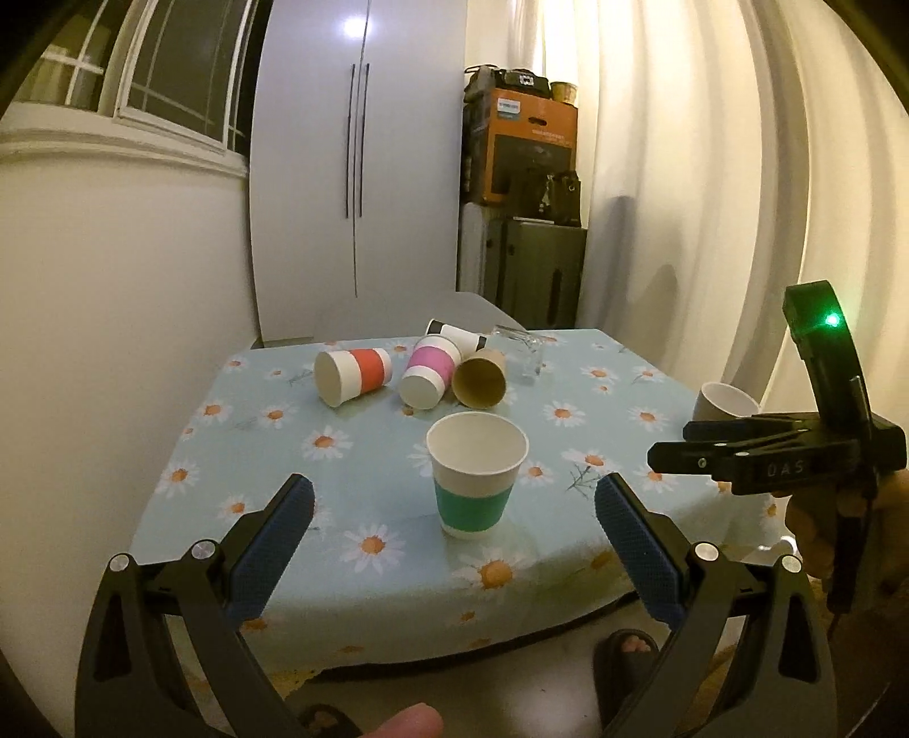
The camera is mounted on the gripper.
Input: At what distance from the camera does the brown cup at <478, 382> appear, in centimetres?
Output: About 46.7 centimetres
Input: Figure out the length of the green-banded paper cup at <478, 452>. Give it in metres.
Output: About 0.096 metres
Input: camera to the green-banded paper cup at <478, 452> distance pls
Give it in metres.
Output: About 0.281 metres
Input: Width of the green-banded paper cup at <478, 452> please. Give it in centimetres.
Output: About 6.2 centimetres
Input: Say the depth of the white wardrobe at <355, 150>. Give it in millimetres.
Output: About 1284 millimetres
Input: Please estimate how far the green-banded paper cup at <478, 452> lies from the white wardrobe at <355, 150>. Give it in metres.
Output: About 1.555 metres
